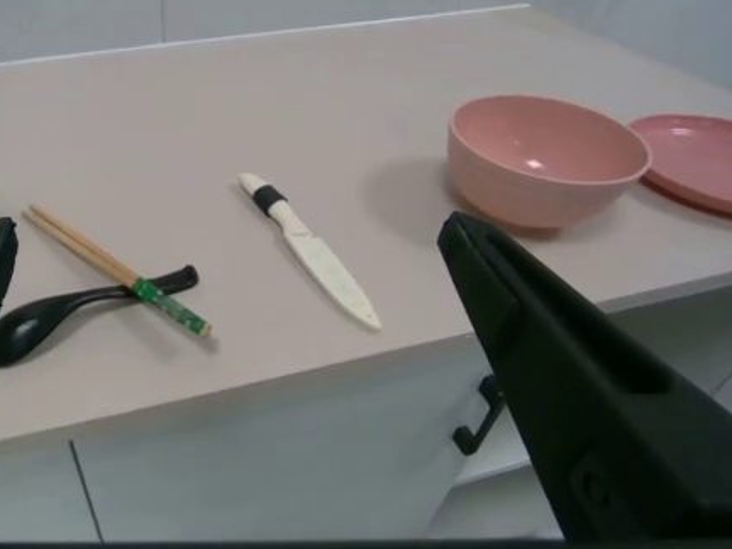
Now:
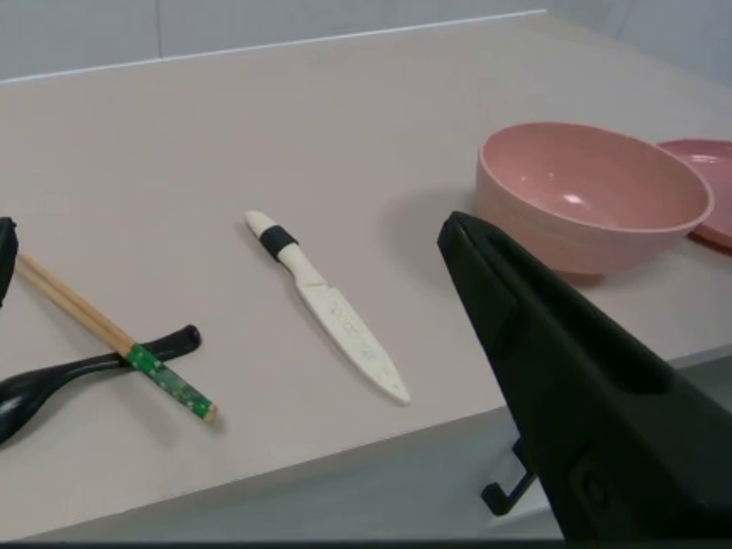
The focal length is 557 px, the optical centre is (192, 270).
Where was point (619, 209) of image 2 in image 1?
[576, 172]
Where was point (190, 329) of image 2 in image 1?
[189, 269]
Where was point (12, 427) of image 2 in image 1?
[30, 344]
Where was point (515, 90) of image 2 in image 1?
[495, 75]
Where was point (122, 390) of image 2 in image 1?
[127, 317]
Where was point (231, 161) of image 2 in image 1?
[228, 133]
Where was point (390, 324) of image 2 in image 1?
[367, 267]
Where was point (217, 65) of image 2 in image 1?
[217, 50]
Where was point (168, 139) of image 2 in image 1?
[171, 114]
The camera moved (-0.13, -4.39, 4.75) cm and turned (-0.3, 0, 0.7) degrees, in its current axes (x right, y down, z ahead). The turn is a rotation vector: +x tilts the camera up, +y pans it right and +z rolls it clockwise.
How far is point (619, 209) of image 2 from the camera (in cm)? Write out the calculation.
Match in image 1: (576, 172)
Lens distortion: small
Corrected for the turn = (576, 172) rotated by (0.3, 0, -0.7) degrees = (575, 164)
Shift in y = 164 - 209 = -45 px
Pixels from centre = 164 - 270 = -106 px
Depth = (focal length · move down - pixels from centre · move ahead) / shift = (557 · (-4.39) - (-106) · 4.75) / (-45) = (-2445.23 - (-503.5)) / (-45) = -1941.73 / (-45) = 43.1 cm
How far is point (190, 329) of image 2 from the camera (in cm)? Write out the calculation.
Match in image 1: (189, 269)
Lens distortion: small
Corrected for the turn = (189, 269) rotated by (0.3, 0, -0.7) degrees = (189, 266)
Shift in y = 266 - 329 = -63 px
Pixels from centre = 266 - 270 = -4 px
Depth = (focal length · move down - pixels from centre · move ahead) / shift = (557 · (-4.39) - (-4) · 4.75) / (-63) = (-2445.23 - (-19)) / (-63) = -2426.23 / (-63) = 38.5 cm
